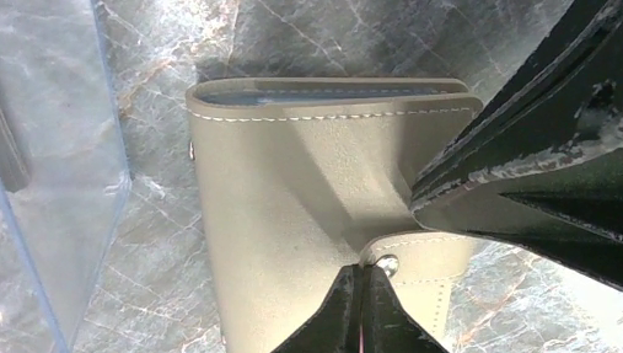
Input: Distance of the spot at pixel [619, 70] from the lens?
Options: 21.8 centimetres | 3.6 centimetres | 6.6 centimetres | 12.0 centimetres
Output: 6.6 centimetres
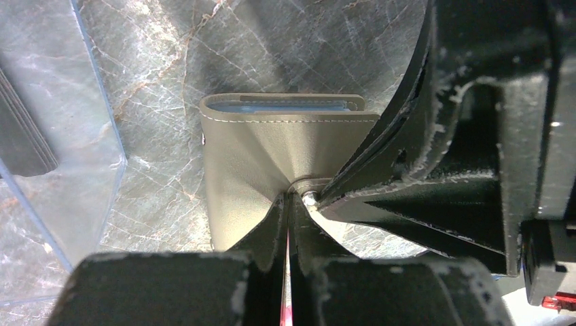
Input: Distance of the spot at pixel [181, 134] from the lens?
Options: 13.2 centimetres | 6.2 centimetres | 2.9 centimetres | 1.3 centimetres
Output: 13.2 centimetres
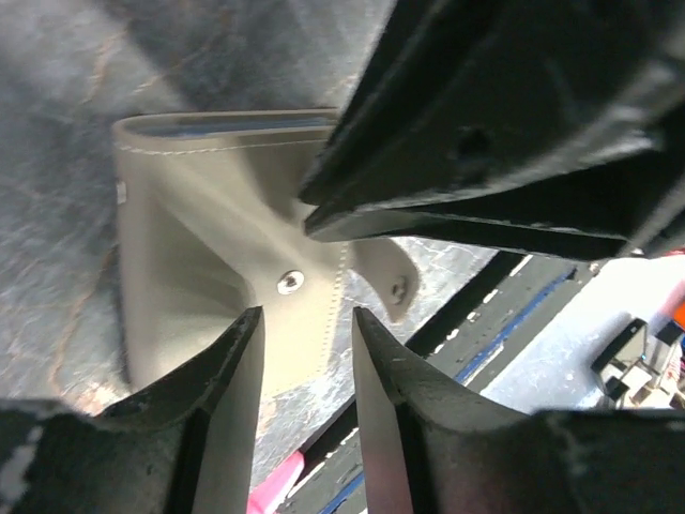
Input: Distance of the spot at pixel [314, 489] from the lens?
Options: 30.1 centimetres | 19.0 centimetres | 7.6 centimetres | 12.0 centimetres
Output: 30.1 centimetres
